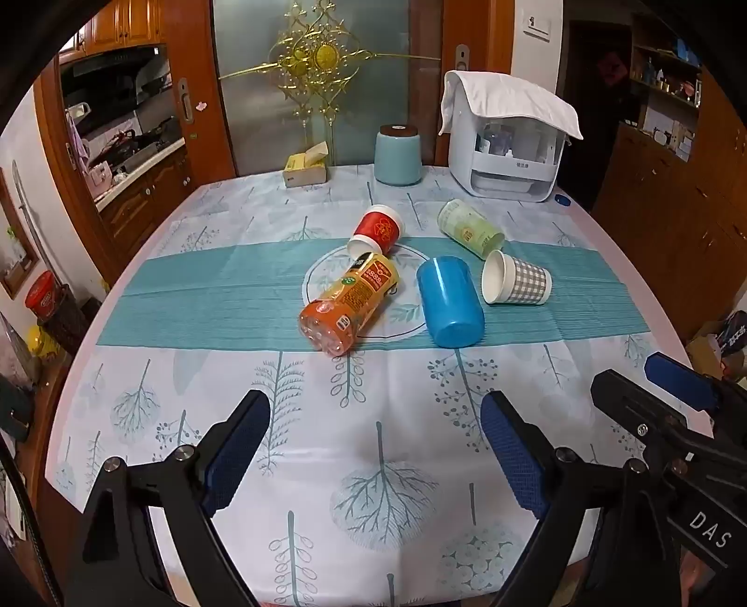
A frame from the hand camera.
Input: To shift a digital zoom from framing the light blue canister to framing the grey-checked paper cup at pixel column 516, row 278, which horizontal direction must the view pan in the image, left or right?
(A) left
(B) right
Output: (B) right
Input: After rotating the picture a whole turn, is the light blue canister on the left or right of the grey-checked paper cup at pixel column 516, row 278?
(A) left
(B) right
Output: (A) left
Input: Listing them right to left as the camera sees them, which should I name first, the orange bottle-like cup at pixel column 350, row 303 or the pale green cup at pixel column 470, row 228?
(A) the pale green cup
(B) the orange bottle-like cup
Output: (A) the pale green cup
Input: With one ping from a sonar on the camera, would it pick up the echo off the light blue canister before the one off the blue plastic cup at pixel column 451, row 304?
(A) yes
(B) no
Output: (B) no
Input: Suppose scene points in front of the lens get negative z values. Which object's z is the maximum of the two, the grey-checked paper cup at pixel column 516, row 278 or the light blue canister?
(A) the light blue canister
(B) the grey-checked paper cup
Output: (B) the grey-checked paper cup
